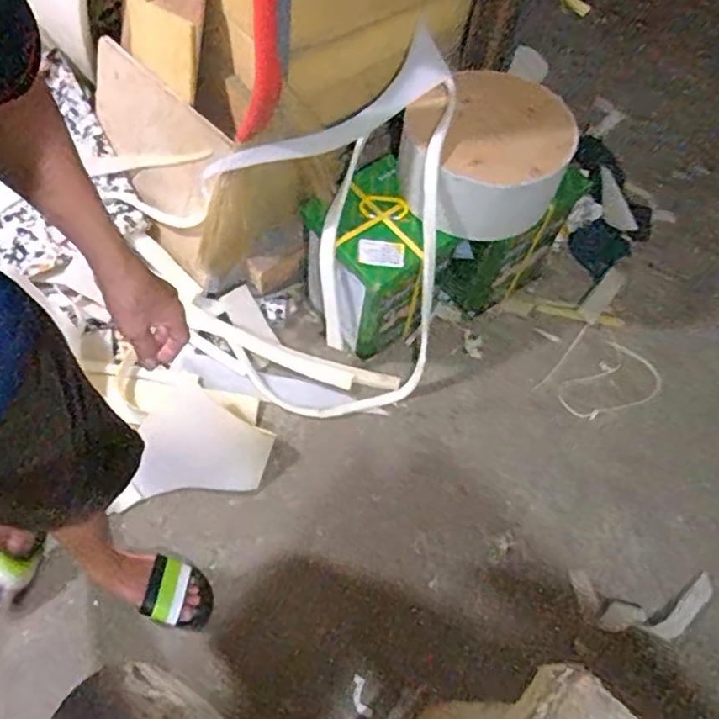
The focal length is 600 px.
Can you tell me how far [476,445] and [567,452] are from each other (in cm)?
20.3

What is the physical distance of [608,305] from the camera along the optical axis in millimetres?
1631

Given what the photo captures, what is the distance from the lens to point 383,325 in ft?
4.06

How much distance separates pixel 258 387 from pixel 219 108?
0.59 metres

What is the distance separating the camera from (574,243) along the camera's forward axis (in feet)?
5.29

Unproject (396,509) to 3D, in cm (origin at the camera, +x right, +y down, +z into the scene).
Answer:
(7.1, 30.6, 127.7)

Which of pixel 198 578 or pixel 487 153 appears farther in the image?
pixel 198 578

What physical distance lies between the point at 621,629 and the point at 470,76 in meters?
1.08

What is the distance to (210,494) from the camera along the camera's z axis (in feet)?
4.01

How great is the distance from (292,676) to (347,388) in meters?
0.58

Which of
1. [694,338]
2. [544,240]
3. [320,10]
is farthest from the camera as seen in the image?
[694,338]

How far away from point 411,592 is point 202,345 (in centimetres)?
66.0

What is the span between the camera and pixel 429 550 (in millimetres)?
1243

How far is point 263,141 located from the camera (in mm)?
1008

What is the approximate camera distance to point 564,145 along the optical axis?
3.530ft

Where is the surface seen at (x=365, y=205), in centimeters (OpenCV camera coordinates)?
(0.9, -30.9, 120.4)

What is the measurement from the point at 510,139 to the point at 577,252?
616mm

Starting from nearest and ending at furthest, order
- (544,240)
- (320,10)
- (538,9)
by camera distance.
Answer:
(320,10)
(538,9)
(544,240)

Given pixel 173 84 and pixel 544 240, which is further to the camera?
pixel 544 240

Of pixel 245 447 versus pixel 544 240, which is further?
pixel 544 240

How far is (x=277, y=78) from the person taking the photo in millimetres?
920

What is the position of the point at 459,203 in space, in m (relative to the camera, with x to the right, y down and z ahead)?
(0.177, -0.282, 1.100)

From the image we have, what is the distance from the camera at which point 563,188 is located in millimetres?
1343
